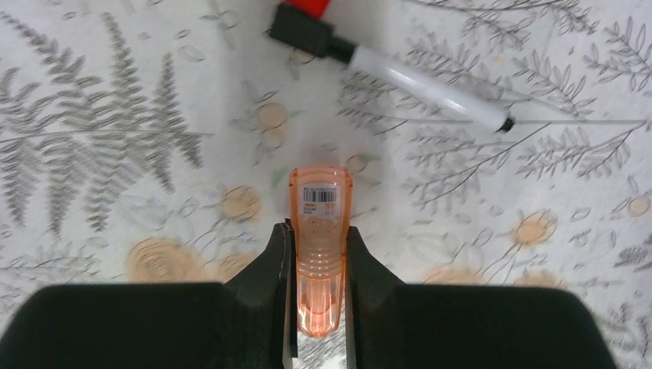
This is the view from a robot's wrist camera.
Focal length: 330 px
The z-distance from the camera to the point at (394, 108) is 14 cm.
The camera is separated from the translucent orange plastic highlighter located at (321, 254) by 14 cm.
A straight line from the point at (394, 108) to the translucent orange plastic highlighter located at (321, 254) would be 7 cm long.
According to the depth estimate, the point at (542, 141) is 14 cm from the camera.
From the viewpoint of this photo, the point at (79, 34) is 14 cm away.
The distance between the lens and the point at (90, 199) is 16 cm.
